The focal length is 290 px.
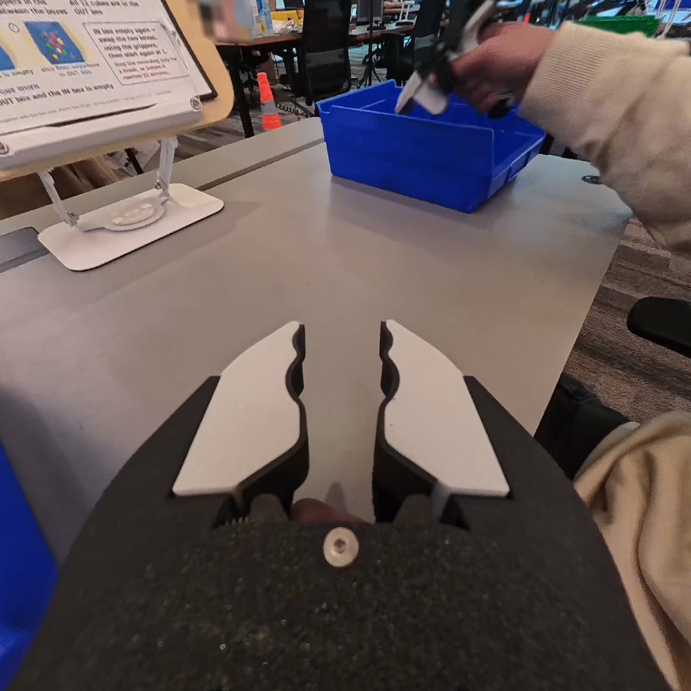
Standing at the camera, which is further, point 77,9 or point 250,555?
point 77,9

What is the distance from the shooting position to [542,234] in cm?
36.9

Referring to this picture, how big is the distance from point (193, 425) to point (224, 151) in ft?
2.474

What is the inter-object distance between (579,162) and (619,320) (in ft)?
3.525

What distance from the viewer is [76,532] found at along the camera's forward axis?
17.7 cm

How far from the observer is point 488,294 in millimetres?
299

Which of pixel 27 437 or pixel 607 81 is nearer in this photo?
pixel 27 437

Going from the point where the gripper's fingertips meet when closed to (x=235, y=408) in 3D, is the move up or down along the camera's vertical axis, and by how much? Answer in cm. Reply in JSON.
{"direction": "down", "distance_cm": 2.7}

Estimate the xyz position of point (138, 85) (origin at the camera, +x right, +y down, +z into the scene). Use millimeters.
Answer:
(-225, -283, 315)

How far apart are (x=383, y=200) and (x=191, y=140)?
382.8cm

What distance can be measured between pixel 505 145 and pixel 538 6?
696.5 centimetres

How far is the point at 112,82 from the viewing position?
301 millimetres

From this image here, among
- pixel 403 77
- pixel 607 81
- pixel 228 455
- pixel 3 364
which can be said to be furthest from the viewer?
pixel 403 77

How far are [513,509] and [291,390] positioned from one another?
6.1 centimetres

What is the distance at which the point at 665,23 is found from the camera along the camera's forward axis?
130.8 cm

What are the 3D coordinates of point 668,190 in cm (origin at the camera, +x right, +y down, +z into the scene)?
(34.6, -16.6, 31.1)

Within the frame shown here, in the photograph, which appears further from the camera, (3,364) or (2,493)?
(3,364)

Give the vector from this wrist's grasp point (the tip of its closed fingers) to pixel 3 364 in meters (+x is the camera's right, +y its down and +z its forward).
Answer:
(-0.313, 0.027, 0.123)

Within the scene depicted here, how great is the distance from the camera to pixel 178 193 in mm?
488

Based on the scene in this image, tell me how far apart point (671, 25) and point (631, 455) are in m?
2.119

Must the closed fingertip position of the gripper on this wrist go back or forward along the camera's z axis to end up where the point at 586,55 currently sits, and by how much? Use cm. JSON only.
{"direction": "forward", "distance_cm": 16.0}

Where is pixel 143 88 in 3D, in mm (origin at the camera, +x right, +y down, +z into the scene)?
(-221, -282, 318)

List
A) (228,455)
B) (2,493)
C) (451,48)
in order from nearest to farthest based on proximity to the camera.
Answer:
(228,455) < (2,493) < (451,48)

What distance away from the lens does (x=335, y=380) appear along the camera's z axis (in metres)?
0.240

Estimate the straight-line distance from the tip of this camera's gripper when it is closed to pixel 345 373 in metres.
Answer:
0.106

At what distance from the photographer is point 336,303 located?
0.301 meters

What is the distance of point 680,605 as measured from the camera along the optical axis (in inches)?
7.22
